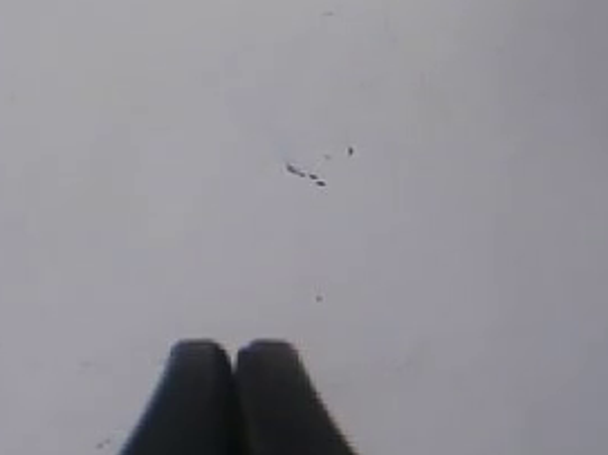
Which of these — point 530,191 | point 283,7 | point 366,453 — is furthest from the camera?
point 283,7

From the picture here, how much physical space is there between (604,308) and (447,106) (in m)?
0.085

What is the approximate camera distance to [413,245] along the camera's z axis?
305mm

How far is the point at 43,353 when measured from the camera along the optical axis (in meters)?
0.290

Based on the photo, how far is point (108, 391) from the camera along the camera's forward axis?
0.920ft

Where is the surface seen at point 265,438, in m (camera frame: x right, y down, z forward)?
(-0.003, 0.018, 0.095)

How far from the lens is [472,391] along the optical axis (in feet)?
0.896

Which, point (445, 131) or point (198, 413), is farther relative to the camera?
point (445, 131)

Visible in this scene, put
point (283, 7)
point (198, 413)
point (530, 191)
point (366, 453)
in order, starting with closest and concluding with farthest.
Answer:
point (198, 413) → point (366, 453) → point (530, 191) → point (283, 7)

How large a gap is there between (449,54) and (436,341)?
4.53 inches

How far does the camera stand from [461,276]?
0.297 meters

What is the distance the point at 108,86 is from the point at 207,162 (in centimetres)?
5.4

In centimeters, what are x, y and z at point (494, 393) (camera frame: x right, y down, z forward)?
(4.5, 3.9, 27.2)

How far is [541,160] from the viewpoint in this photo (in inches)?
12.75

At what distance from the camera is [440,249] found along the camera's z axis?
303 millimetres

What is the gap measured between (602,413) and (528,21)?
15.0 centimetres

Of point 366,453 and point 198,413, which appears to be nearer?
point 198,413

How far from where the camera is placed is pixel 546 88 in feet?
1.134

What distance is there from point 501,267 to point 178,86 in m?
0.125

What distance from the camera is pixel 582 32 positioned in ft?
1.192

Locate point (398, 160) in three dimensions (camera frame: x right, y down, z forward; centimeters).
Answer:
(2.8, -2.0, 32.8)

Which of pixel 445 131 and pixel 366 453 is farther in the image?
pixel 445 131

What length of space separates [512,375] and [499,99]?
101 millimetres
